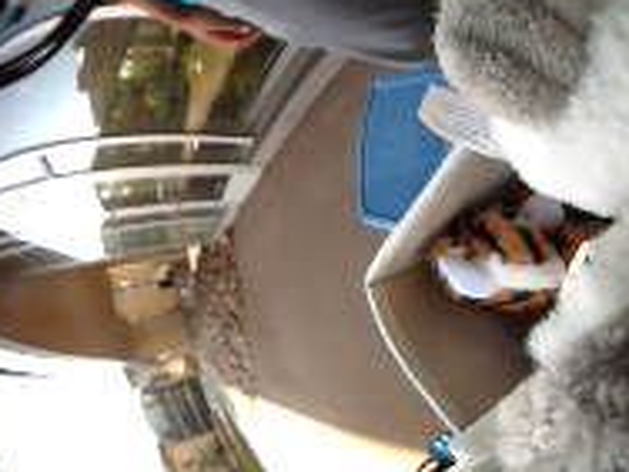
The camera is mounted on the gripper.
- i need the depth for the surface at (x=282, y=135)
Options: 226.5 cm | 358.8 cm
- 226.5 cm
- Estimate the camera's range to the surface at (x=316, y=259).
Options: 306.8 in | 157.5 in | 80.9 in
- 80.9 in
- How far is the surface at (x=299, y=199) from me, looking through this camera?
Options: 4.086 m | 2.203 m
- 2.203 m
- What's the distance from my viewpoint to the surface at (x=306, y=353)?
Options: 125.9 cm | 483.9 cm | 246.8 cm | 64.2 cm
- 246.8 cm
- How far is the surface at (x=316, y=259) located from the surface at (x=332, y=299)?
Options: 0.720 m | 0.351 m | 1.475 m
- 0.351 m
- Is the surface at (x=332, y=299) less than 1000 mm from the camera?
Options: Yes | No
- No
